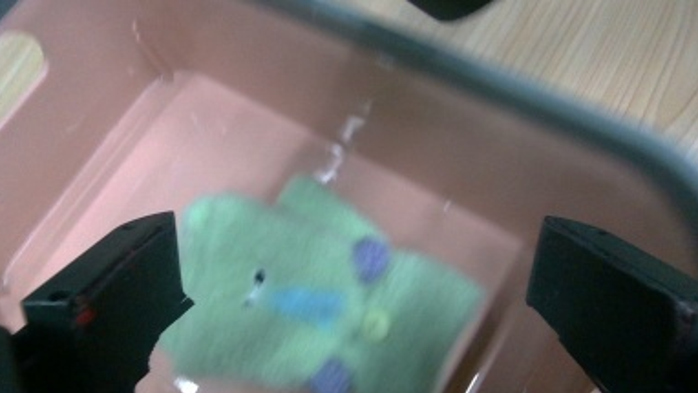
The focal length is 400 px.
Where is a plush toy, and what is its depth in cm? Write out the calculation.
Location: (329, 315)
Edge pixels: (300, 388), (344, 203)
Size in pixels = √((344 − 300)² + (388 − 203)²) = 190 px
Real size ≈ 7.2 cm
Distance = focal length × real size / size in pixels = 400 × 7.2 / 190 = 15.2 cm
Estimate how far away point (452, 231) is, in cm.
18.2
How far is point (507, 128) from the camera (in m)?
0.121
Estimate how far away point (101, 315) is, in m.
0.067
